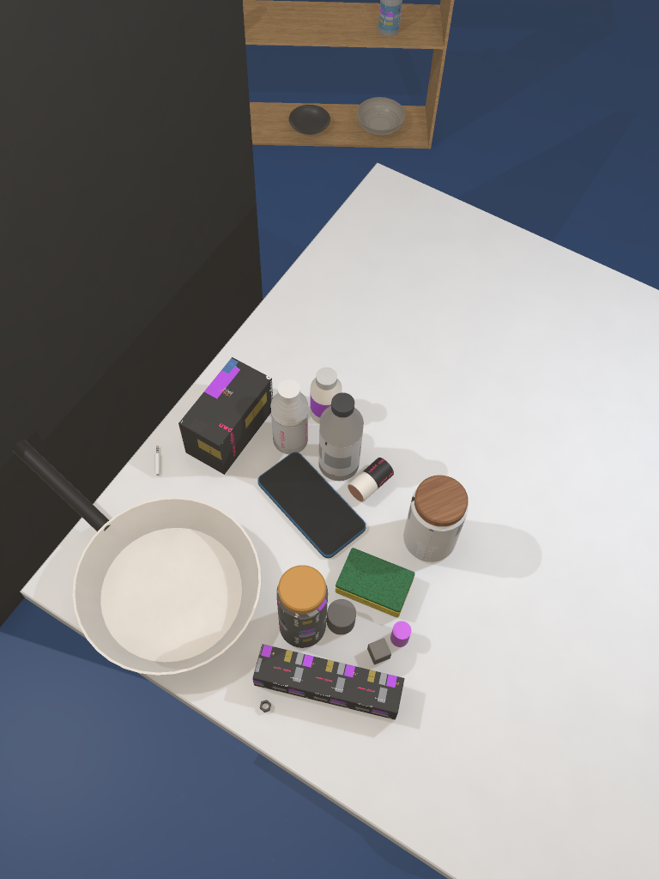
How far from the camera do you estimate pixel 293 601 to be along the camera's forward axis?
1.017 metres

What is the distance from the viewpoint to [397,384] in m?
1.344

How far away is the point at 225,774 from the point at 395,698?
2.351 feet

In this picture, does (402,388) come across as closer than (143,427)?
Yes

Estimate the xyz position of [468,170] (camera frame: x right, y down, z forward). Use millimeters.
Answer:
(387, -746, 2448)

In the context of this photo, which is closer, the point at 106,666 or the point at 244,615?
the point at 244,615

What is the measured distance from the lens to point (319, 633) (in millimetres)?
1110

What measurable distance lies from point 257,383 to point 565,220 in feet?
4.717

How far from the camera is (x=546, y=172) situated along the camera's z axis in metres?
2.450

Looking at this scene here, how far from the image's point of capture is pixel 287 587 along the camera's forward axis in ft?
3.364

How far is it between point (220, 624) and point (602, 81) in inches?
86.86

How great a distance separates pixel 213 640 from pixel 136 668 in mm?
105

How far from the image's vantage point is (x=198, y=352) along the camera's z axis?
1.985m

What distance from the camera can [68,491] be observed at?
3.870 ft

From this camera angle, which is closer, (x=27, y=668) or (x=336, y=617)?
(x=336, y=617)

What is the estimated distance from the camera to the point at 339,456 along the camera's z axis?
119.6cm

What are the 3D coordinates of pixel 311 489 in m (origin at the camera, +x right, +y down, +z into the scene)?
(-0.026, 0.071, 1.244)
